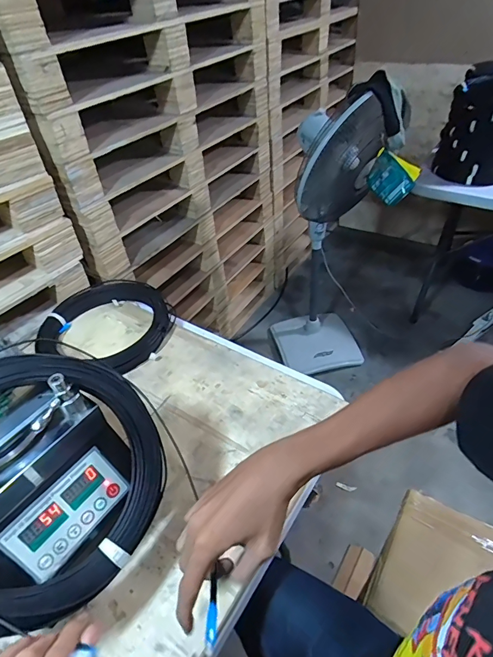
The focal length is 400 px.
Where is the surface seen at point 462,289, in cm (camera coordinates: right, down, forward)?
(112.6, -20.3, 207.2)

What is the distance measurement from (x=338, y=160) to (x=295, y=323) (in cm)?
86.9

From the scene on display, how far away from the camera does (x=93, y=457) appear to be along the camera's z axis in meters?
0.56

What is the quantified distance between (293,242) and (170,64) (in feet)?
3.82

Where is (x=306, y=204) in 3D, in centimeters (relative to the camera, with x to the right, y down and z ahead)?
(19.3, -39.8, 127.9)

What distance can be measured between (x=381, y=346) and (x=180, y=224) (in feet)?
3.43

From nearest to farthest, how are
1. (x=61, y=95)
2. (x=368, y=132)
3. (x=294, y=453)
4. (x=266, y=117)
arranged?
(x=294, y=453) → (x=61, y=95) → (x=368, y=132) → (x=266, y=117)

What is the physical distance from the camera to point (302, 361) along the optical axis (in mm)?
1802

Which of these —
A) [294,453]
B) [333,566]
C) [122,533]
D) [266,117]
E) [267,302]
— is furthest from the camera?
[267,302]

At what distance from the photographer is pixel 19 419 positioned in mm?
501

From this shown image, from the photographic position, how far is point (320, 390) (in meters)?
0.82

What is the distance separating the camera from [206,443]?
0.76 metres

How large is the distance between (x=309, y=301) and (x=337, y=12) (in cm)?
157.9

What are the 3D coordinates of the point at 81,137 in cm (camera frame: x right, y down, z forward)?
(-41.2, -47.8, 99.7)

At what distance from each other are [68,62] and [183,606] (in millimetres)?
1561

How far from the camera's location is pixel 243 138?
155.0 centimetres

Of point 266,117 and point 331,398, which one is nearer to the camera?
point 331,398

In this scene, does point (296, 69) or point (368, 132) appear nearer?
point (368, 132)

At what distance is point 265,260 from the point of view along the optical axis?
2.02 m

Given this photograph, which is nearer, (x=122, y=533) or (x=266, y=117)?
(x=122, y=533)

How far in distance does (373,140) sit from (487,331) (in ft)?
4.14

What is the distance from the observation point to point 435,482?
51.80 inches

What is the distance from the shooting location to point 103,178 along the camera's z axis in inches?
45.73
